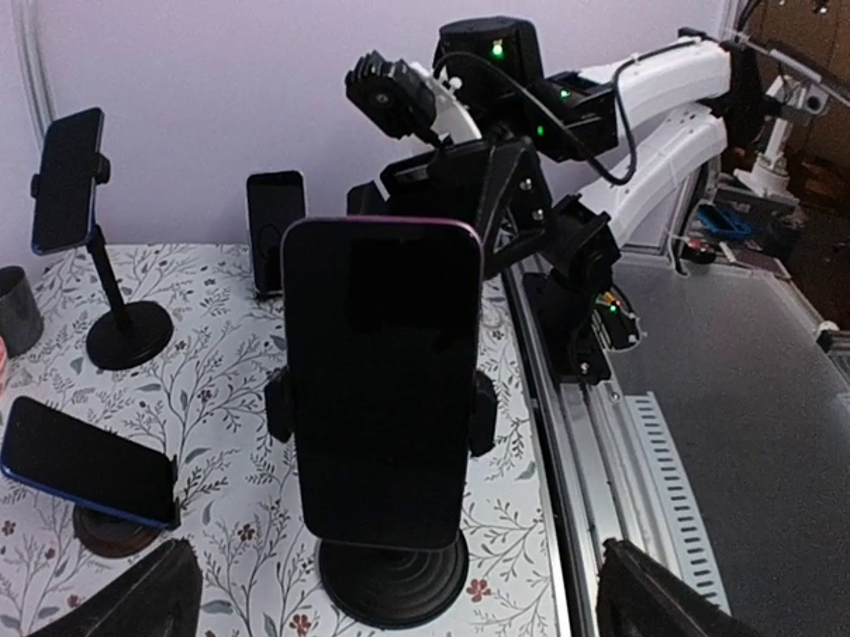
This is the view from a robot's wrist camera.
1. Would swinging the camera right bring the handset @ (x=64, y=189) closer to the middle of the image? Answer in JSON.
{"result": "no"}
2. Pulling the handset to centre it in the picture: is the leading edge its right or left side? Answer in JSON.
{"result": "right"}
